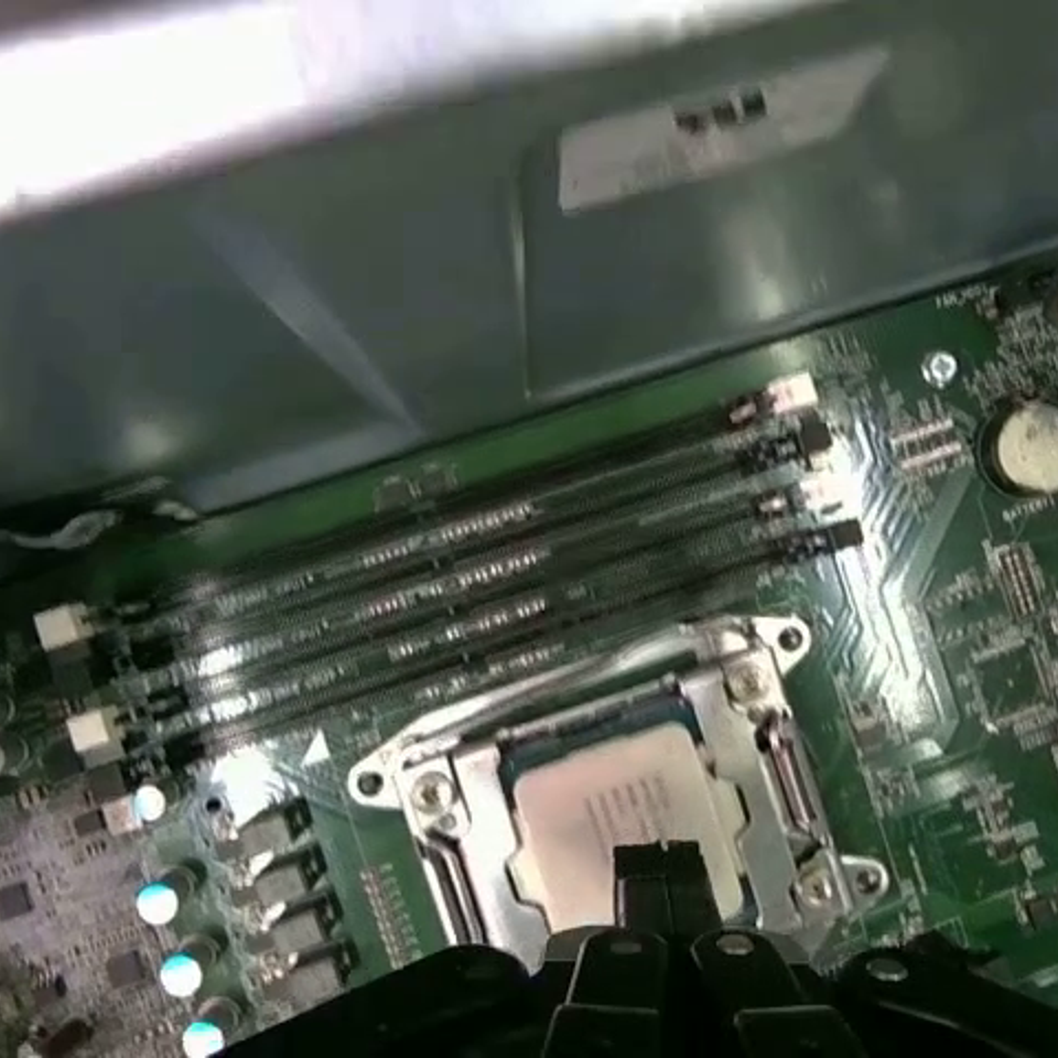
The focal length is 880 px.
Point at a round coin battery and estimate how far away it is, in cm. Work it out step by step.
Location: (1028, 448)
Endpoints: (1029, 400), (1029, 497)
Apparent span = 497 − 400 = 97 px
Actual span ≈ 2.1 cm
Depth = focal length × actual span ÷ apparent span = 880 × 2.1 ÷ 97 = 19.1 cm
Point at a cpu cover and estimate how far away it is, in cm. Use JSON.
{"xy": [735, 660], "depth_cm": 18.5}
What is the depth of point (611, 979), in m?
0.098
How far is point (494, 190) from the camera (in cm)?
7.8
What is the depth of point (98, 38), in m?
0.037
